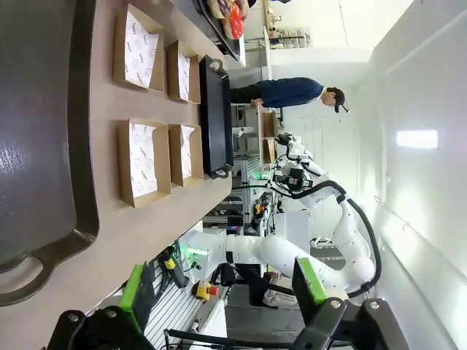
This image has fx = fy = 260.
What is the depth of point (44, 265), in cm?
23.9
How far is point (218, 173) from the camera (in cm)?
90.1
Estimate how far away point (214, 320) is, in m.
1.171
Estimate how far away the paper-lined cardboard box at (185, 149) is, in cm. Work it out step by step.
Actual size ≈ 15.8 cm
Edges: (184, 123), (187, 186)
Size in pixels = sqrt((187 - 184)^2 + (186 - 123)^2) = 63 px
Distance = focal length * actual size / size in pixels = 260 * 15.8 / 63 = 65.2 cm
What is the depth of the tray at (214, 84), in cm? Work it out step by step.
Actual size ≈ 40.5 cm
Edges: (212, 59), (219, 177)
Size in pixels = sqrt((219 - 212)^2 + (177 - 59)^2) = 118 px
Distance = focal length * actual size / size in pixels = 260 * 40.5 / 118 = 89.2 cm
